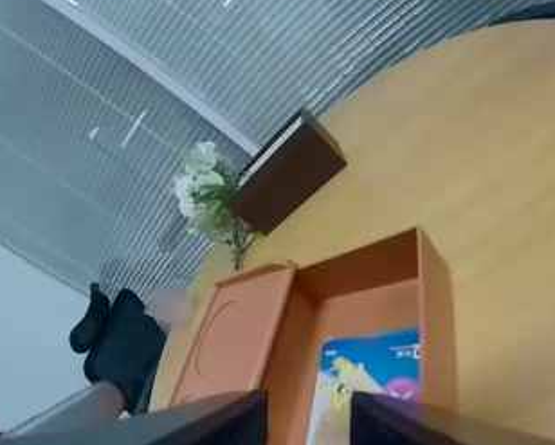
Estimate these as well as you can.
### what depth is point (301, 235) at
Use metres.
0.400 metres or so.

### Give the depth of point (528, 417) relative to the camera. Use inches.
3.3 inches or so.

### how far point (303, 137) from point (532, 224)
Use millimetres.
Roughly 316 millimetres in a straight line.

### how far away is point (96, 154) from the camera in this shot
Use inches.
33.2 inches or so.

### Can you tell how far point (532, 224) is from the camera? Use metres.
Roughly 0.144 metres from the viewpoint.

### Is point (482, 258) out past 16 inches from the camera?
Nope.

